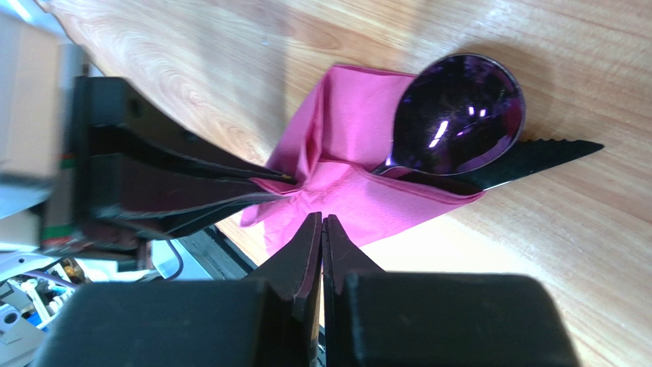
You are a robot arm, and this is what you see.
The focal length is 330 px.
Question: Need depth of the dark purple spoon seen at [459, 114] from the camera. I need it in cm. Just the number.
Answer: 11.3

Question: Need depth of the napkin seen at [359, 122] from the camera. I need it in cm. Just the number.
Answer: 15.4

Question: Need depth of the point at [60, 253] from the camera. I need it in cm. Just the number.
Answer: 11.5

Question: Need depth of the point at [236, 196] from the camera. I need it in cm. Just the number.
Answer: 17.4

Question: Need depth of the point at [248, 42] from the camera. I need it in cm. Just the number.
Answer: 18.6

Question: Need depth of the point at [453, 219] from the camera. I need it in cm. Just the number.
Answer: 14.8

